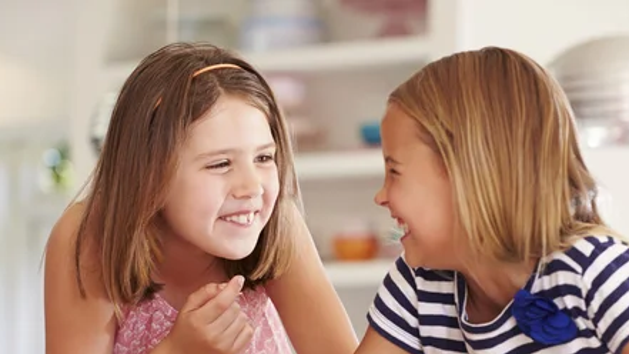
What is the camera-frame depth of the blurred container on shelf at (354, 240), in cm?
632.3
